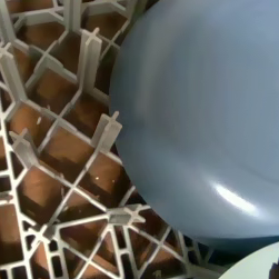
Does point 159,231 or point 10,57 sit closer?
point 10,57

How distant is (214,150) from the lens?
20.5 cm

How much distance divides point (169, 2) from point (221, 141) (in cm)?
9.4

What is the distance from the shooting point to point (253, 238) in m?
0.216

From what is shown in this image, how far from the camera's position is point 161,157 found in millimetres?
212

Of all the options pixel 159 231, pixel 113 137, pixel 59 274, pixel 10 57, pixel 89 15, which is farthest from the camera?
pixel 89 15

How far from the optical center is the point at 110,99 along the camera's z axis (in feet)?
0.797

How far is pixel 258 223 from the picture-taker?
210 mm

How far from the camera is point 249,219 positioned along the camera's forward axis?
0.209 metres

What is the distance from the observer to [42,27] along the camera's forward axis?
0.299 m

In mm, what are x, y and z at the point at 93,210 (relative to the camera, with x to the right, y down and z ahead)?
(-35, 54, 272)

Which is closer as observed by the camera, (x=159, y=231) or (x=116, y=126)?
(x=116, y=126)

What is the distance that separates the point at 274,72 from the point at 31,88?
17.6 centimetres

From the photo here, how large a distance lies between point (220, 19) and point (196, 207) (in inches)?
4.35

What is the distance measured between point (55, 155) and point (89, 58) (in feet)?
0.286

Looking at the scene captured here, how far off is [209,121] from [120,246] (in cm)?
12.0

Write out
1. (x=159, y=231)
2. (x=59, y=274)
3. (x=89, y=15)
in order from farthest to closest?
(x=89, y=15), (x=159, y=231), (x=59, y=274)

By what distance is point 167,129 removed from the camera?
210 millimetres

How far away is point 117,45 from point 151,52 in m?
0.088

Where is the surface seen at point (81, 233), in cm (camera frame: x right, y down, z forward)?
(-4.4, 7.1, 26.5)

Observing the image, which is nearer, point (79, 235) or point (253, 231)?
point (253, 231)

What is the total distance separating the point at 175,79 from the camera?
0.213m

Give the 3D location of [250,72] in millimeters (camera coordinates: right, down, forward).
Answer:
(62, -38, 216)
